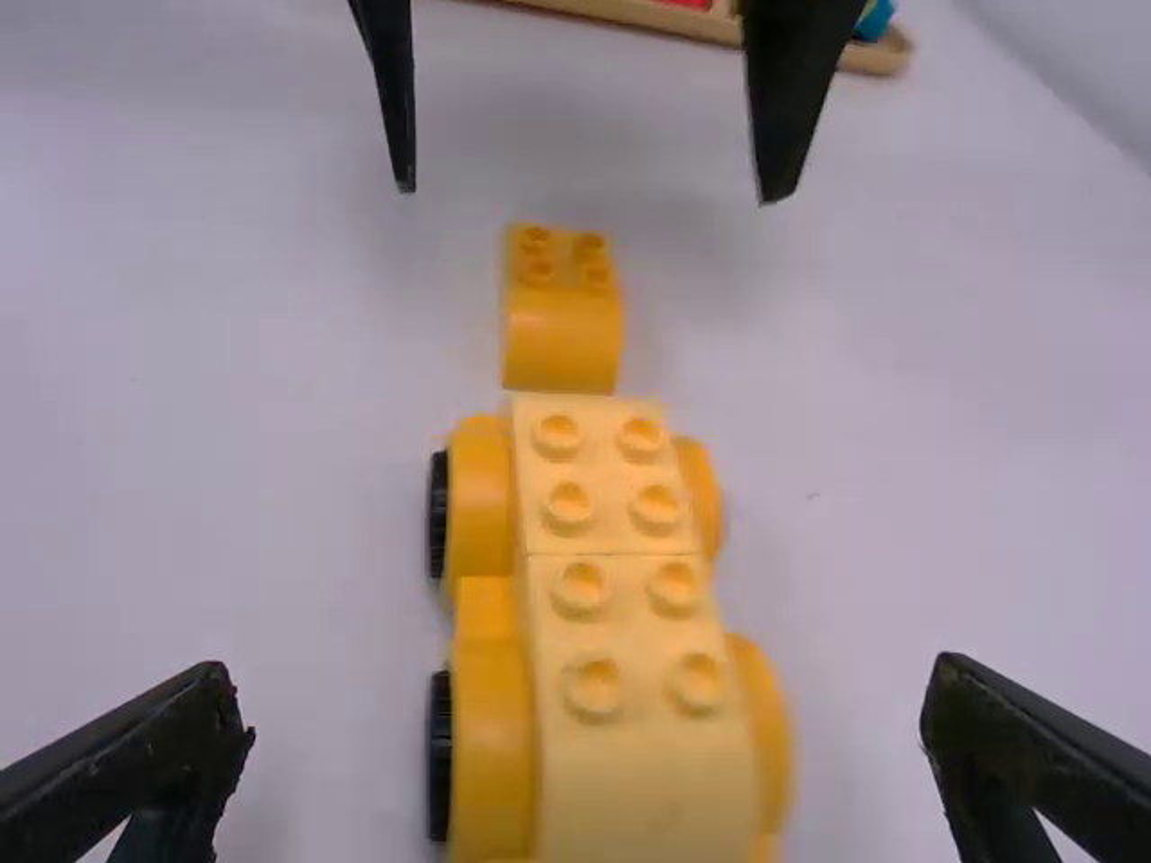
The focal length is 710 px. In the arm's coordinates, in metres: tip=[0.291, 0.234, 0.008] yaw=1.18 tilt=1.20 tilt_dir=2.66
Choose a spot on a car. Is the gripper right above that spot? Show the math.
Car: pixel (621, 703)
Where the gripper would land: (570, 718)
Offset right in the image ≈ 0.008 m
Offset up in the image ≈ 0.002 m
Image right, in the arm's axes = (cos(yaw), sin(yaw)) = (cos(1.18), sin(1.18)) = (0.381, 0.925)
Image up, in the arm's axes = (-sin(yaw), cos(yaw)) = (-0.925, 0.381)
Move = offset right × image right + offset up × image up = 0.008 × (0.381, 0.925) + 0.002 × (-0.925, 0.381) = (0.001, 0.008) m
Target = tip + move = (0.291, 0.234) + (0.001, 0.008) = (0.292, 0.242) m
Distance to move = √(0.001² + 0.008²) = 0.008 m
Lined up (within 0.02 m)? 0.008 < 0.02, so yes
